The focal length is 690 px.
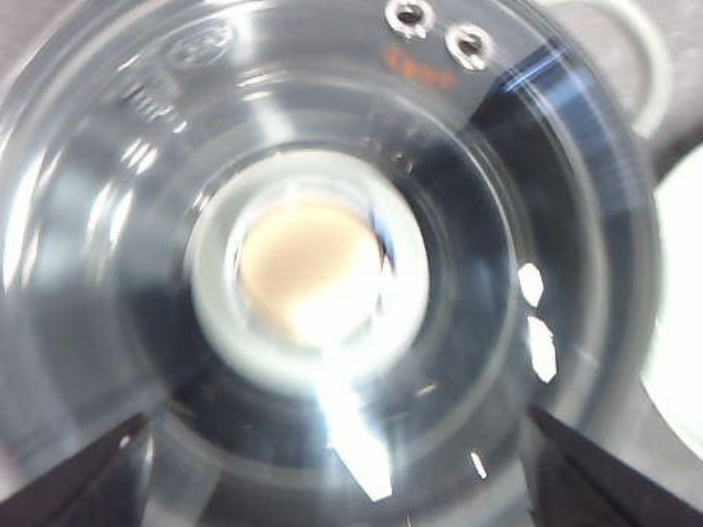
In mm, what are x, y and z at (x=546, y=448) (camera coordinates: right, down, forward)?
(31, 29, 110)

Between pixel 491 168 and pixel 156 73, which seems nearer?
pixel 156 73

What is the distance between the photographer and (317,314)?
183 millimetres

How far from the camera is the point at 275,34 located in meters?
0.267

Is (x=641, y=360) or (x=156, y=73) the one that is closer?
(x=641, y=360)

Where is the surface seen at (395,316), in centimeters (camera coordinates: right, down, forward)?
(1.3, 1.6, 20.6)

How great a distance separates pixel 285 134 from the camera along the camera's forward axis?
328 millimetres

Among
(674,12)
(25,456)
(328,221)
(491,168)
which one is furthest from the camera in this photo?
(674,12)

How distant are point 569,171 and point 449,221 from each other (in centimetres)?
9.0

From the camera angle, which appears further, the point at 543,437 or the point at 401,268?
the point at 401,268

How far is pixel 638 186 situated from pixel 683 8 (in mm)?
207

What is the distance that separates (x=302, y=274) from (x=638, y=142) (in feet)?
0.460

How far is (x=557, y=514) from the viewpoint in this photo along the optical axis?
0.355ft

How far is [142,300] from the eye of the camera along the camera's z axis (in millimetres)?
327

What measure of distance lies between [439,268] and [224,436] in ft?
0.431

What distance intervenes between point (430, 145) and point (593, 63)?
9.9 centimetres

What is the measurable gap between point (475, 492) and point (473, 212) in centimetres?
13.7

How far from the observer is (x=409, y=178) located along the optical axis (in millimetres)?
342

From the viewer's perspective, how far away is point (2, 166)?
0.240 metres

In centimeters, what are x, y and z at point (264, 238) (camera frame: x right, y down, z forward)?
(-2.3, -0.7, 18.3)

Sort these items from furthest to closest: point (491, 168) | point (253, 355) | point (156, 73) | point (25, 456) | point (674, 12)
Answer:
point (674, 12) > point (491, 168) > point (156, 73) > point (25, 456) > point (253, 355)

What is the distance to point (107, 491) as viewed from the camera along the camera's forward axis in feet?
0.332

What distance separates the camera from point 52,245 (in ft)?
0.872
